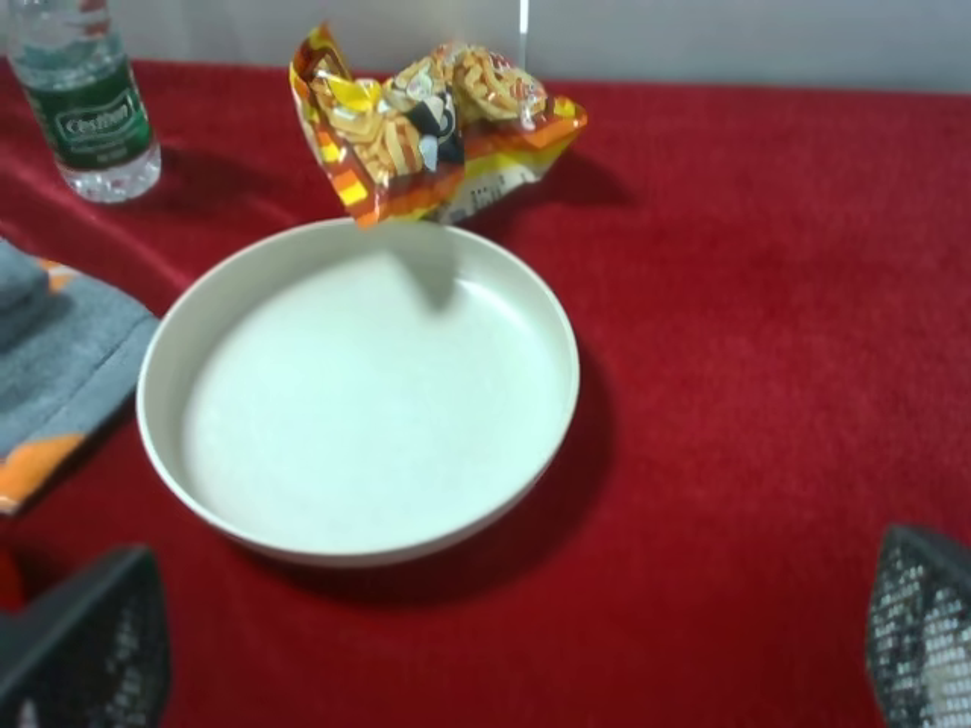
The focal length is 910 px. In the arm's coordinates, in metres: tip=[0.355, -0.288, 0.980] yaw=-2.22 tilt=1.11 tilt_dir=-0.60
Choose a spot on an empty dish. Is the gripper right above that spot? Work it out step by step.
Empty dish: at (554, 326)
Going straight down, the gripper lands: below the image
Error right in the image ≈ 0.009 m
Error up in the image ≈ 0.264 m
Image right, in the arm's axes = (cos(yaw), sin(yaw)) = (cos(-2.22), sin(-2.22)) = (-0.605, -0.797)
Image up, in the arm's axes = (-sin(yaw), cos(yaw)) = (0.797, -0.605)
Move = error right × image right + error up × image up = 0.009 × (-0.605, -0.797) + 0.264 × (0.797, -0.605) = (0.205, -0.167) m
Goal = tip + move = (0.355, -0.288) + (0.205, -0.167) = (0.560, -0.455) m
Length of the move = √(0.205² + (-0.167)²) = 0.264 m
Lined up (within 0.02 m)? 0.264 ≥ 0.02, so no
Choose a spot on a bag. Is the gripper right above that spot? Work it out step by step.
Bag: at (430, 125)
Going straight down, the gripper lands: below the image
Error right in the image ≈ -0.050 m
Error up in the image ≈ 0.372 m
Image right, in the arm's axes = (cos(yaw), sin(yaw)) = (cos(-2.22), sin(-2.22)) = (-0.605, -0.797)
Image up, in the arm's axes = (-sin(yaw), cos(yaw)) = (0.797, -0.605)
Move = error right × image right + error up × image up = -0.050 × (-0.605, -0.797) + 0.372 × (0.797, -0.605) = (0.327, -0.185) m
Goal = tip + move = (0.355, -0.288) + (0.327, -0.185) = (0.682, -0.473) m
Length of the move = √(0.327² + (-0.185)²) = 0.376 m
Lined up (within 0.02 m)? 0.376 ≥ 0.02, so no
